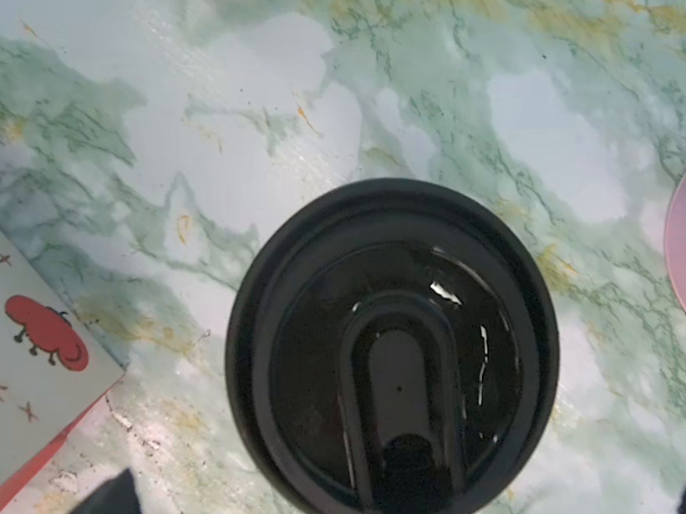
the black round lid at (391, 330) grasp width (cm) = 8.3
